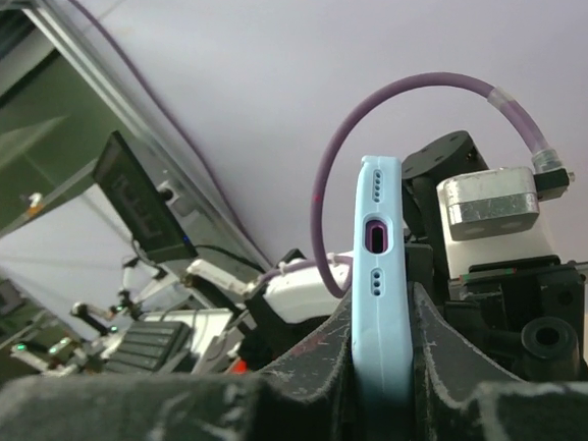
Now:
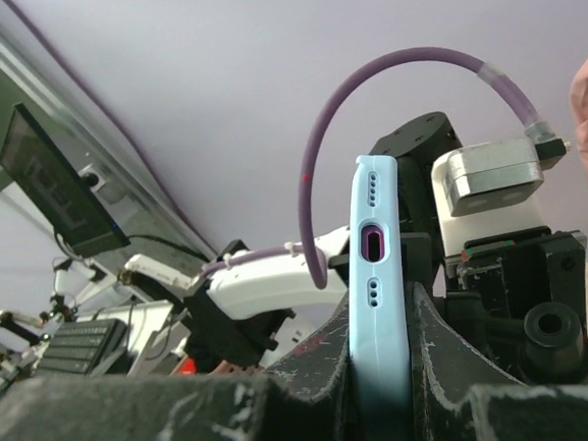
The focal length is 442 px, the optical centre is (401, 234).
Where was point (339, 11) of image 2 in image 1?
[395, 46]
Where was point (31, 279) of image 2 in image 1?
[102, 274]
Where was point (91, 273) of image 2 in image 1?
[154, 271]
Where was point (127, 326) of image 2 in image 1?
[191, 329]
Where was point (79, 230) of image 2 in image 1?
[155, 239]
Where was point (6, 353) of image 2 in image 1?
[79, 342]
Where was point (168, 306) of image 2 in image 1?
[228, 313]
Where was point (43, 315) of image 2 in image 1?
[112, 308]
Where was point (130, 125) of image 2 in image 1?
[203, 147]
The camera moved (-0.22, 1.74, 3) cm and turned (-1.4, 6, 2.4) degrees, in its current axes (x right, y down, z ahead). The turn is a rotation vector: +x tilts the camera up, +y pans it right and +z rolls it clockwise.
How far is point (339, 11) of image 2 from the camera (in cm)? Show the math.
Same point in image 1: (395, 46)
Lens distortion: small
Corrected for the turn = (395, 46) rotated by (1.4, -6, -2.4) degrees = (340, 33)
Disparity in y = 33 - 11 = 22 px
Pixels from centre = 33 - 234 = -201 px
Depth = (focal length * move down - pixels from centre * move ahead) / disparity = (442 * 1.74 - (-201) * 3) / 22 = (769.08 - (-603)) / 22 = 1372.08 / 22 = 62.4 cm
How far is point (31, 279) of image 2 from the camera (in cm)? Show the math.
Same point in image 1: (102, 274)
Lens distortion: too large to triangulate
Depth ~ 298.0 cm
